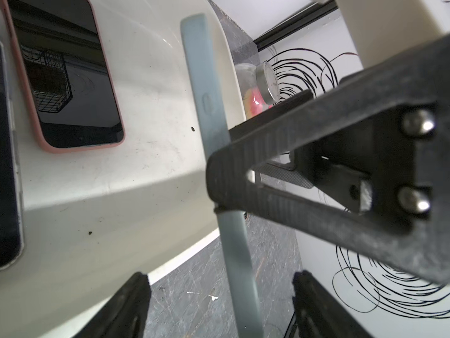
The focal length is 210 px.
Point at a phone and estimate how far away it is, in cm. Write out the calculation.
Pixel: (55, 42)
Edge pixels: (17, 67), (101, 45)
Apparent span = sqrt((101 - 17)^2 + (67 - 45)^2) = 87 px
Physical span: about 7.8 cm
Depth = focal length * physical span / apparent span = 210 * 7.8 / 87 = 18.8 cm
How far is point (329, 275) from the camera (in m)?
0.638
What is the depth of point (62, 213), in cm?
17.1
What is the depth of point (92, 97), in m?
0.202
